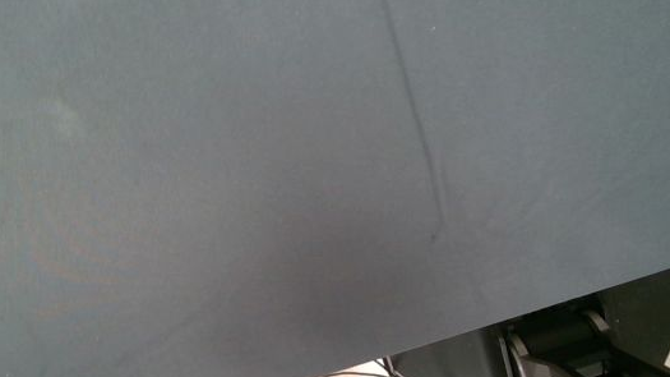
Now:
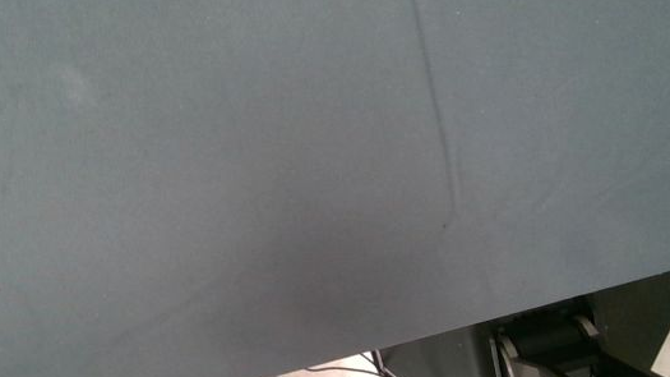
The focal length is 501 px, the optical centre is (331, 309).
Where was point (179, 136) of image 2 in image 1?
[167, 162]
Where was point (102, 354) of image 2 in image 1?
[105, 376]
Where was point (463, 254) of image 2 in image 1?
[454, 264]
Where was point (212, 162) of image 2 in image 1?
[201, 186]
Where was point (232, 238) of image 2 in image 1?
[225, 258]
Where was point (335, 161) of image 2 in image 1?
[320, 179]
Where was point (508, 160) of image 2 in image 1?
[493, 169]
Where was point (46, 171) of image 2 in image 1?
[41, 203]
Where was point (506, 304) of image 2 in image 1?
[499, 311]
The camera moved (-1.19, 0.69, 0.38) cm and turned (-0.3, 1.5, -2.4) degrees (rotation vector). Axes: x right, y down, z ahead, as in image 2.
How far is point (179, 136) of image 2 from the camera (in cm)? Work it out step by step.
Same point in image 1: (167, 162)
Lens distortion: small
Corrected for the turn = (167, 162) rotated by (0.3, -1.5, 2.4) degrees = (159, 151)
Disparity in x = 159 - 179 = -20 px
Pixels from centre = 159 - 331 = -172 px
Depth = (focal length * move right - pixels from centre * move ahead) / disparity = (501 * (-1.19) - (-172) * 0.38) / (-20) = (-596.19 - (-65.36)) / (-20) = -530.83 / (-20) = 26.5 cm
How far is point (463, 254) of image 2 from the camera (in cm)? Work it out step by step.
Same point in image 1: (454, 264)
Lens distortion: small
Corrected for the turn = (454, 264) rotated by (0.3, -1.5, 2.4) degrees = (442, 267)
Disparity in x = 442 - 463 = -21 px
Pixels from centre = 442 - 331 = 111 px
Depth = (focal length * move right - pixels from centre * move ahead) / disparity = (501 * (-1.19) - 111 * 0.38) / (-21) = (-596.19 - 42.18) / (-21) = -638.37 / (-21) = 30.4 cm
